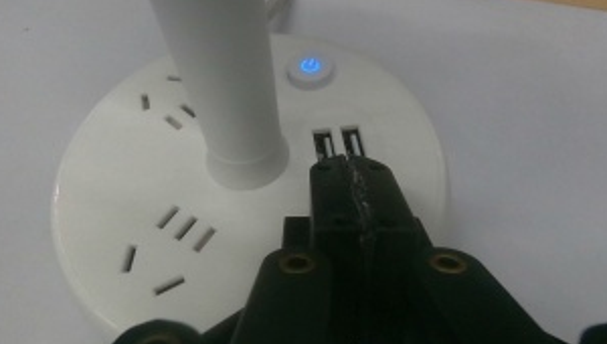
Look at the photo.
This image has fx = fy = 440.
Operator: Which lies at a shorter distance from the camera: the spot at (466,239) or the spot at (369,294)?
Robot: spot at (369,294)
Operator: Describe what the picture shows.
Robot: A dark gripper is held over a round white device with an upright post, power outlets, two USB ports and a lit power button, resting on a pale surface.
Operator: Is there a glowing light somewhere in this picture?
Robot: Yes, a small light is glowing in the scene.
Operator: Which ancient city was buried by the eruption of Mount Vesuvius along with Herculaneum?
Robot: Pompeii
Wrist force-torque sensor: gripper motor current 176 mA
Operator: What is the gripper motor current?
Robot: The gripper motor current is 176 mA.
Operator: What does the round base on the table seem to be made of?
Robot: It seems to be made of smooth plastic.
